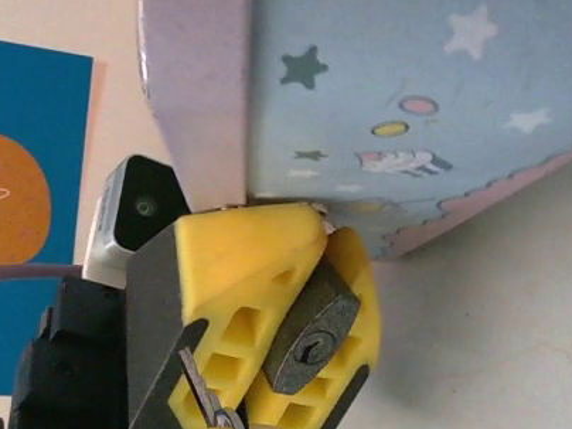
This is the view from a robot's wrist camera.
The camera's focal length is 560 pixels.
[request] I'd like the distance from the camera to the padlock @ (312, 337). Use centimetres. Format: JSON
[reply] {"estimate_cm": 13.4}
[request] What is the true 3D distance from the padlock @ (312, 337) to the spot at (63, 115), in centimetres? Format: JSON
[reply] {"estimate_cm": 59.5}
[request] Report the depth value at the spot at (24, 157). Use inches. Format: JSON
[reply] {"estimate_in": 24.7}
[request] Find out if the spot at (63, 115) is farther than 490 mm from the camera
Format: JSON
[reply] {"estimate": true}
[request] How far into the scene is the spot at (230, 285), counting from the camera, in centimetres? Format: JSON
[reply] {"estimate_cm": 12.8}
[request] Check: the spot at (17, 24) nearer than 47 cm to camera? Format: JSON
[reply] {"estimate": false}
